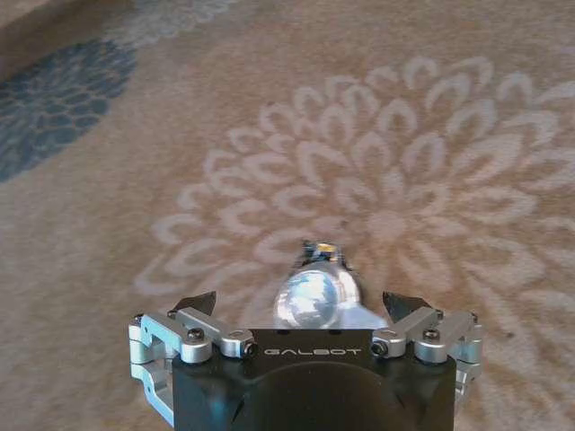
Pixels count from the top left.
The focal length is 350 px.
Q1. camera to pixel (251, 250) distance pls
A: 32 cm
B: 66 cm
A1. A

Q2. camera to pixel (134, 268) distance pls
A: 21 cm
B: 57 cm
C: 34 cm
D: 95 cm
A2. C

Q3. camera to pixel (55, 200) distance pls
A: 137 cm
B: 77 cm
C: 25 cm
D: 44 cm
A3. D

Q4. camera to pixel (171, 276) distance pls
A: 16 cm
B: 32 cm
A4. B

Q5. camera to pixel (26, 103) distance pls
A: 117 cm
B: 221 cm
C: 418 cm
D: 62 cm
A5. D

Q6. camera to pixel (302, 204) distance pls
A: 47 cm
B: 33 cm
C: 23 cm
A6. B

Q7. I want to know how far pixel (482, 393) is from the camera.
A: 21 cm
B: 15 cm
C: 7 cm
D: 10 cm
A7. A

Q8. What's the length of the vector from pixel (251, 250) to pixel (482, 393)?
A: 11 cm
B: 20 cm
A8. B

